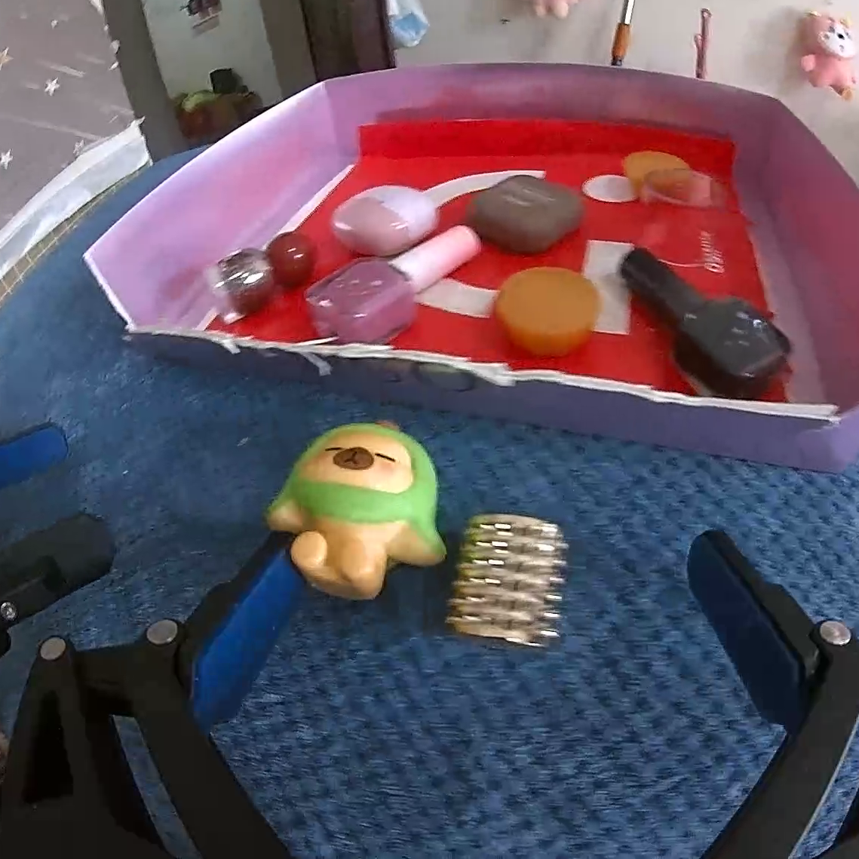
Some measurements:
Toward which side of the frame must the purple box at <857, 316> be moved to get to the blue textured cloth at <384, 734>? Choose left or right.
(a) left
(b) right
a
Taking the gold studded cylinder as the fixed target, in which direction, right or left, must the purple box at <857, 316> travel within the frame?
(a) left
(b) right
a
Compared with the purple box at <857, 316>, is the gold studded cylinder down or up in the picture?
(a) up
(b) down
b
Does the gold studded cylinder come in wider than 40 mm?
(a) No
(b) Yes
a
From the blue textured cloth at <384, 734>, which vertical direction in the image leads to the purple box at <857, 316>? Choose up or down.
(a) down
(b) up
b
